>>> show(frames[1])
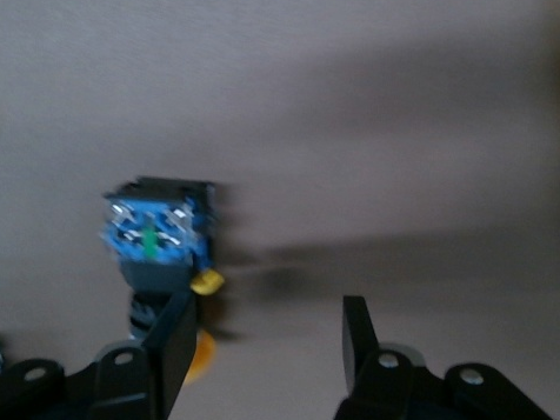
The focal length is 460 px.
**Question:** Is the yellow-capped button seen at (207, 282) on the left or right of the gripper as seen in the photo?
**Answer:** Left

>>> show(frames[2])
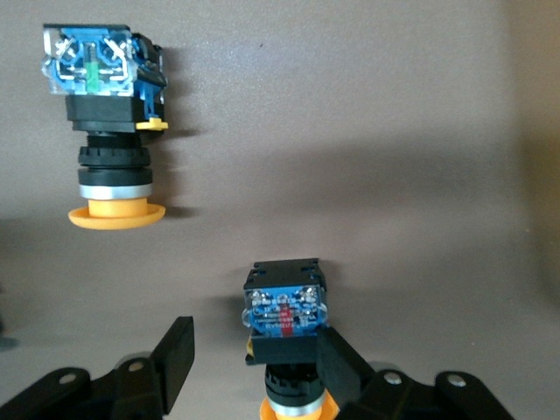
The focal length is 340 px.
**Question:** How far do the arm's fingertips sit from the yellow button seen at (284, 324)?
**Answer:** 2.8 cm

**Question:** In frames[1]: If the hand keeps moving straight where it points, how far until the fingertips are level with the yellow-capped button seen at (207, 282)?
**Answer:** 1.2 cm

